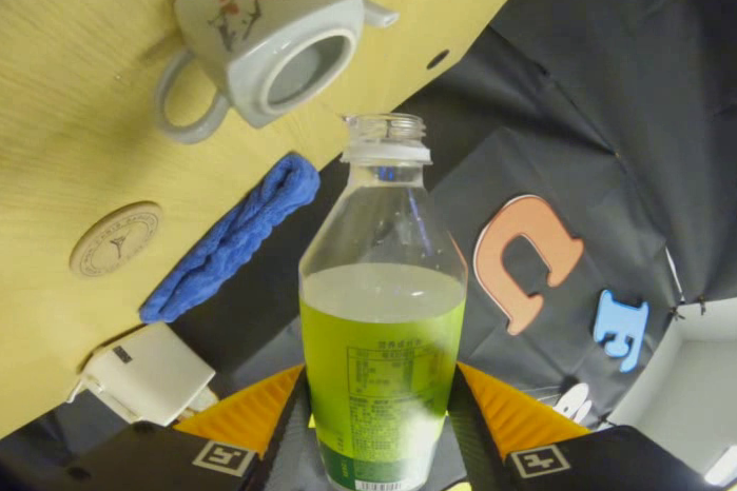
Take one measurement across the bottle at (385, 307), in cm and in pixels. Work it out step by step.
Actual size ≈ 5.4 cm
Edges: (301, 307), (463, 307)
Size in the image = 463 - 301 = 162 px
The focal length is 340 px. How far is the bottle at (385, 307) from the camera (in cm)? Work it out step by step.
Depth = focal length * actual size / size in the image = 340 * 5.4 / 162 = 11.3 cm
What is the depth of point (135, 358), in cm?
36.6
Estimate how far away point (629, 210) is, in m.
0.902
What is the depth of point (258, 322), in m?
0.599
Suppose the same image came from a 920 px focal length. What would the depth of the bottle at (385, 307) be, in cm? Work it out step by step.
Depth = focal length * actual size / size in the image = 920 * 5.4 / 162 = 30.7 cm
